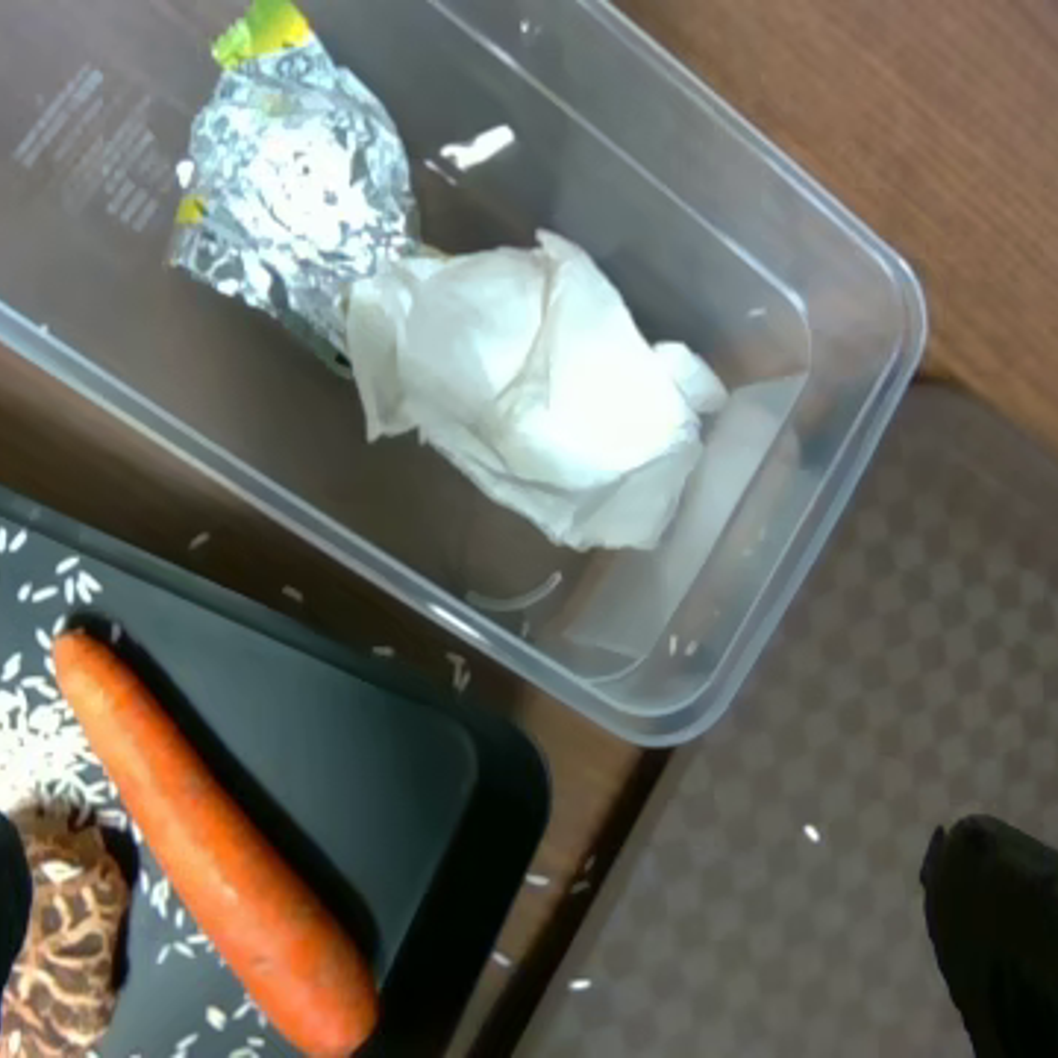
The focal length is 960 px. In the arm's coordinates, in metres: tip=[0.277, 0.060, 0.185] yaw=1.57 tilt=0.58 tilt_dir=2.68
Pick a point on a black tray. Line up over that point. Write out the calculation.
Black tray: at (345, 745)
Going straight down, the gripper lands at: (295, 676)
Error right in the image ≈ 0.015 m
Error up in the image ≈ -0.021 m
Image right, in the arm's axes = (cos(yaw), sin(yaw)) = (cos(1.57), sin(1.57)) = (0.001, 1.000)
Image up, in the arm's axes = (-sin(yaw), cos(yaw)) = (-1.000, 0.001)
Move = error right · image right + error up · image up = 0.015 · (0.001, 1.000) + (-0.021) · (-1.000, 0.001) = (0.021, 0.015) m
Target = tip + move = (0.277, 0.060) + (0.021, 0.015) = (0.298, 0.075) m
Length of the move = √(0.021² + 0.015²) = 0.026 m
Lined up before moving (within 0.02 m)? 0.026 ≥ 0.02, so no
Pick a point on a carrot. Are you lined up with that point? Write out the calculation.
Carrot: at (292, 956)
Going straight down, the gripper lands at: (295, 676)
Error right in the image ≈ -0.002 m
Error up in the image ≈ -0.072 m
Image right, in the arm's axes = (cos(yaw), sin(yaw)) = (cos(1.57), sin(1.57)) = (0.001, 1.000)
Image up, in the arm's axes = (-sin(yaw), cos(yaw)) = (-1.000, 0.001)
Move = error right · image right + error up · image up = -0.002 · (0.001, 1.000) + (-0.072) · (-1.000, 0.001) = (0.072, -0.002) m
Target = tip + move = (0.277, 0.060) + (0.072, -0.002) = (0.349, 0.058) m
Length of the move = √(0.072² + (-0.002)²) = 0.072 m
Lined up (within 0.02 m)? 0.072 ≥ 0.02, so no
